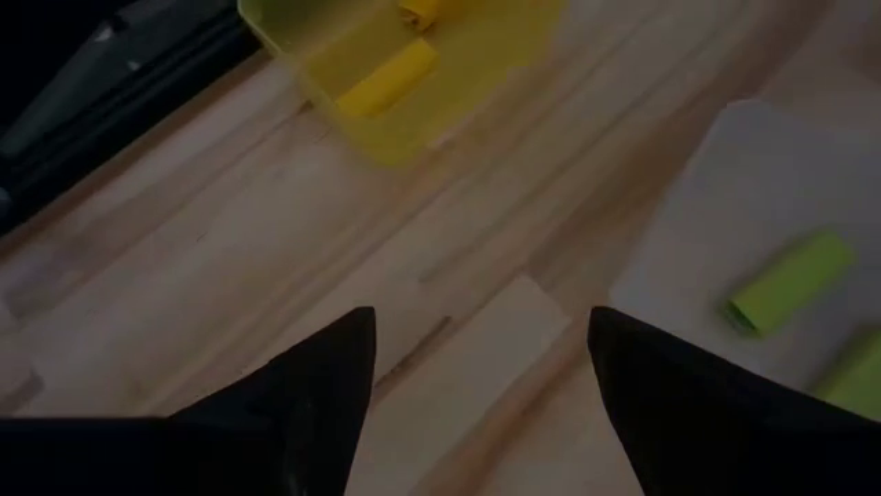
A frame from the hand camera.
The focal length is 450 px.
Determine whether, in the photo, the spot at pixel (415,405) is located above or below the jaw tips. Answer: The spot at pixel (415,405) appears below the jaw tips in the photo.
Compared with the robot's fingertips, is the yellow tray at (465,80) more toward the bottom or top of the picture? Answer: The yellow tray at (465,80) is closer to the top edge than the robot's fingertips.
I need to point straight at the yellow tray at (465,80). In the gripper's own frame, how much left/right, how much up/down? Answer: The gripper should go 0.2 in to the right and 2.4 in up.
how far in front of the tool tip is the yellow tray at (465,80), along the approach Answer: Around 9.1 in to go.
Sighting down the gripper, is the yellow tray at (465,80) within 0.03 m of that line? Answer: no
